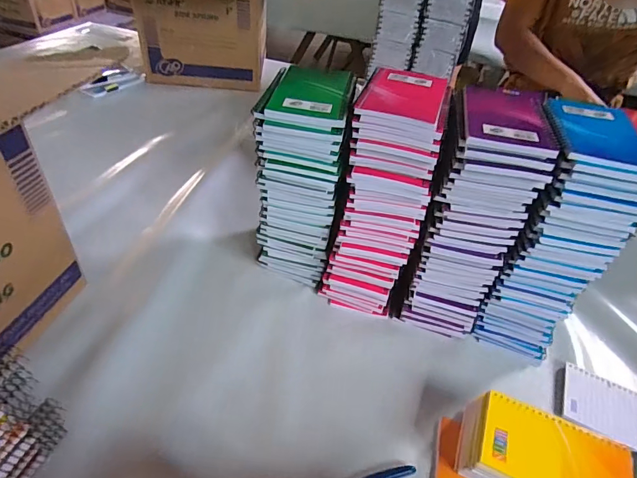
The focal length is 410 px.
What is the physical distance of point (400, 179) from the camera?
430mm

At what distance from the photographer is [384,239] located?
0.49m

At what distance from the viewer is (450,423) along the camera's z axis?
0.45 m

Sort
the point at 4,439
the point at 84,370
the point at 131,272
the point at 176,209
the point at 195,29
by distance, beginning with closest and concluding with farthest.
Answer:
1. the point at 4,439
2. the point at 84,370
3. the point at 131,272
4. the point at 176,209
5. the point at 195,29

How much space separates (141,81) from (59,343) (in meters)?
0.81

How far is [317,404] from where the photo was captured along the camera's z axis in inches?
18.49

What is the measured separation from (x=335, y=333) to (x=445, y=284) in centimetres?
15.6

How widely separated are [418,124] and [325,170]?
107 mm

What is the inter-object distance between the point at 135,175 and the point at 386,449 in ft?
2.10

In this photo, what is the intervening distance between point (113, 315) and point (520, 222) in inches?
19.31

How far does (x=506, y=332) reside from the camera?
532mm

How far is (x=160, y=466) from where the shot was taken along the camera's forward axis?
1.309ft

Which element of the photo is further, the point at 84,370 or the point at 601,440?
the point at 84,370

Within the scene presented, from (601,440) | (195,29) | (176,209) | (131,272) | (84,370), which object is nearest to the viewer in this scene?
(601,440)

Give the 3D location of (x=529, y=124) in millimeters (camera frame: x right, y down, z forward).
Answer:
(209, -113, 403)

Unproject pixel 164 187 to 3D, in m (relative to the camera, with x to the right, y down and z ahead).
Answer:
(-0.282, -0.095, 0.746)

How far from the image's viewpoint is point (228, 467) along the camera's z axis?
0.41m

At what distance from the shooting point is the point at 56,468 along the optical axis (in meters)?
0.38

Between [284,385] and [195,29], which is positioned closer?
[284,385]

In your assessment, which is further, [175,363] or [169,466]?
[175,363]

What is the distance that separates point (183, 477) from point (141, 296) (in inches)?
9.04

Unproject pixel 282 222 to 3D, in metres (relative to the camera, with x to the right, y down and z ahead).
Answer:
(-0.046, -0.022, 0.521)

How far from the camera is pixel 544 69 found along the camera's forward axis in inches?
38.46
